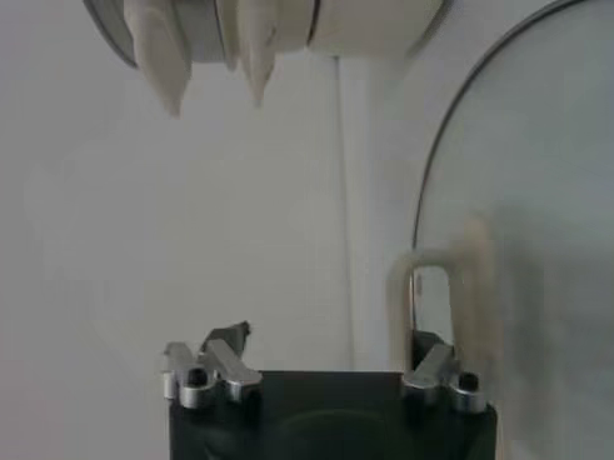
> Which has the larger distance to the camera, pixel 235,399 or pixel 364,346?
pixel 364,346
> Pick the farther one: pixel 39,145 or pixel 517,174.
pixel 39,145
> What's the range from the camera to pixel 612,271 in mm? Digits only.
165
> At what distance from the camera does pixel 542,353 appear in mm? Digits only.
206
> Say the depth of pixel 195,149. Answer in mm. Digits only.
573
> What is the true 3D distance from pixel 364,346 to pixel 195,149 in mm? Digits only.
353
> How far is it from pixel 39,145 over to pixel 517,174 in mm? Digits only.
583
